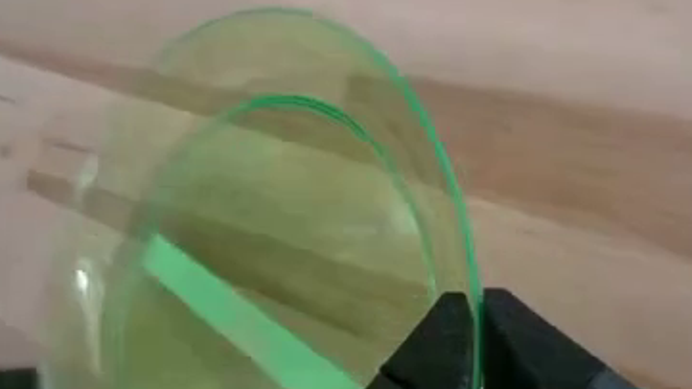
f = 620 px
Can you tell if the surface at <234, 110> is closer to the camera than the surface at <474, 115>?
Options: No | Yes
No
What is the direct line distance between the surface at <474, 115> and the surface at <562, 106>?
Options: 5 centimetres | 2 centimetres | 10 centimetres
2 centimetres
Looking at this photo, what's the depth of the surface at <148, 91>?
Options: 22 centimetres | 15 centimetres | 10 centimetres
22 centimetres
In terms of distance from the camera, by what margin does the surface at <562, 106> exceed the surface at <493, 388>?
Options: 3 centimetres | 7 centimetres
7 centimetres
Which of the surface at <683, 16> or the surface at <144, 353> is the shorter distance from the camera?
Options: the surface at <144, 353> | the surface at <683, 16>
the surface at <683, 16>
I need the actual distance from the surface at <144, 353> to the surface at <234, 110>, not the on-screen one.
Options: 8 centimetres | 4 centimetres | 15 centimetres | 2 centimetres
8 centimetres
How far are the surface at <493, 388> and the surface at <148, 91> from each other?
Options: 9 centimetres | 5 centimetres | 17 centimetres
17 centimetres
